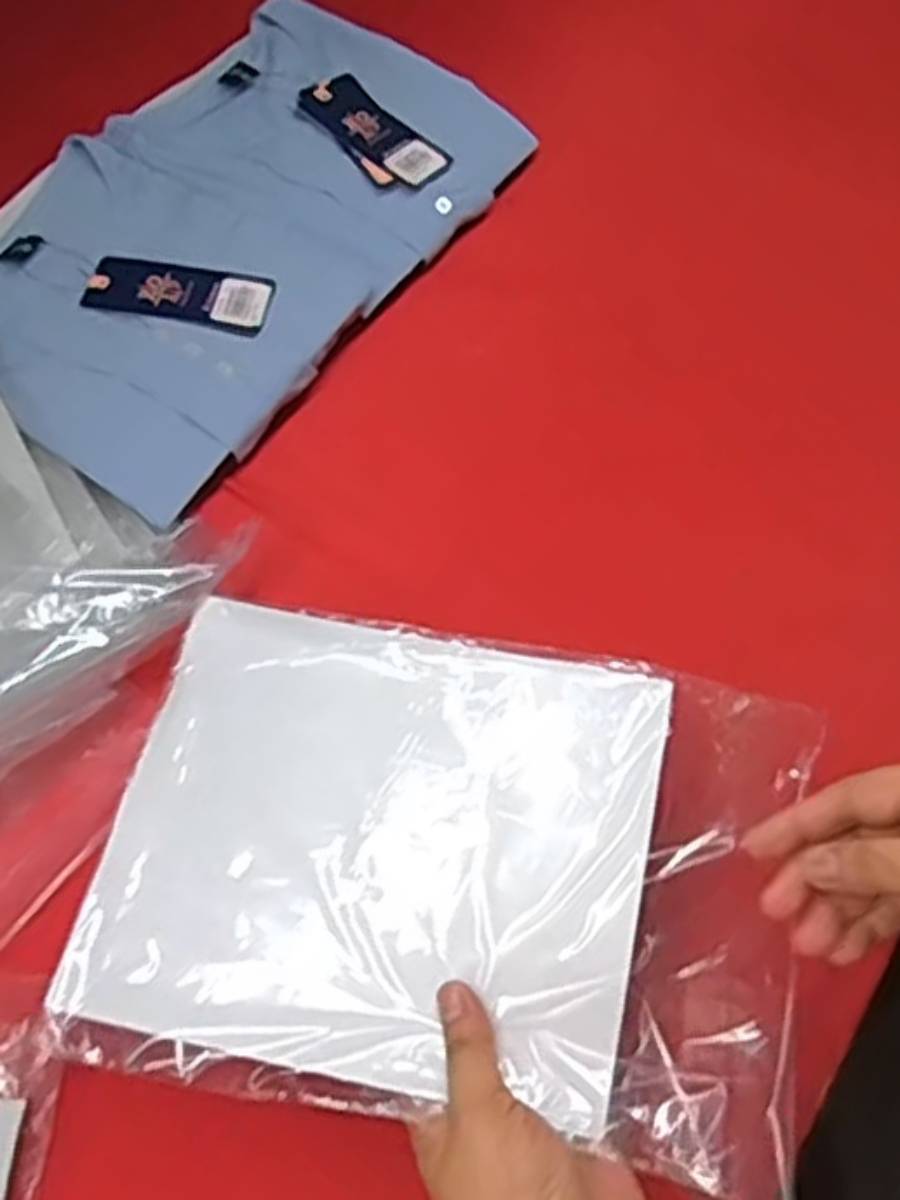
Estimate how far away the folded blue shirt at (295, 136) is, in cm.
77.1
